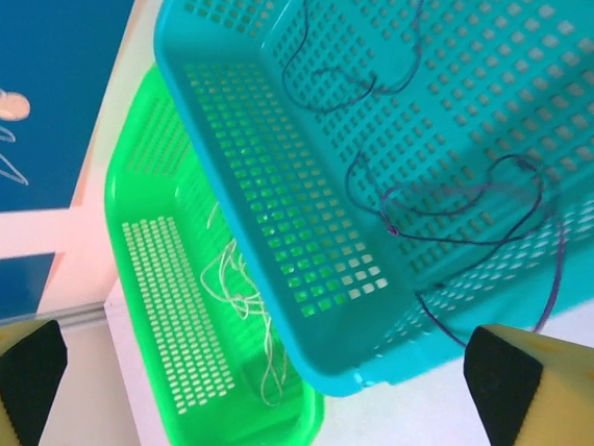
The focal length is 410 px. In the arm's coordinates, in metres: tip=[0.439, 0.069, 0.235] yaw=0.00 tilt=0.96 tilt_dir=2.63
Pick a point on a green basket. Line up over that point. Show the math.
Green basket: pixel (205, 362)
Going straight down, the gripper lands at: (515, 260)
Offset right in the image ≈ -0.331 m
Offset up in the image ≈ -0.181 m
Image right, in the arm's axes = (cos(yaw), sin(yaw)) = (cos(0.00), sin(0.00)) = (1.000, 0.000)
Image up, in the arm's axes = (-sin(yaw), cos(yaw)) = (0.000, 1.000)
Move = offset right × image right + offset up × image up = -0.331 × (1.000, 0.000) + (-0.181) × (0.000, 1.000) = (-0.331, -0.181) m
Target = tip + move = (0.439, 0.069) + (-0.331, -0.181) = (0.108, -0.112) m
Length of the move = √((-0.331)² + (-0.181)²) = 0.377 m
Already lined up (within 0.02 m)? 0.377 ≥ 0.02, so no
